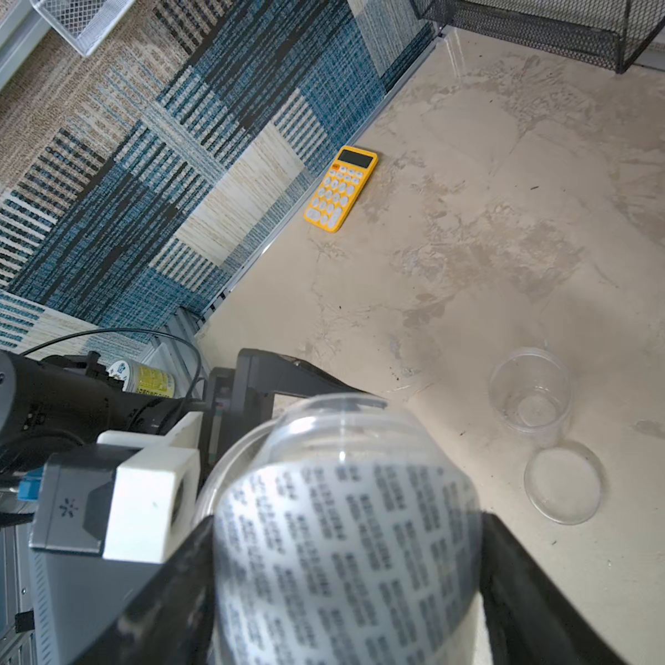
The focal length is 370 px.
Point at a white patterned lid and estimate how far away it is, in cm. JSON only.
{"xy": [346, 576], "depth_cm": 7.4}
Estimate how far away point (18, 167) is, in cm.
49.7
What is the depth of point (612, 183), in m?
0.437
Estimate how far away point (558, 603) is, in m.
0.067
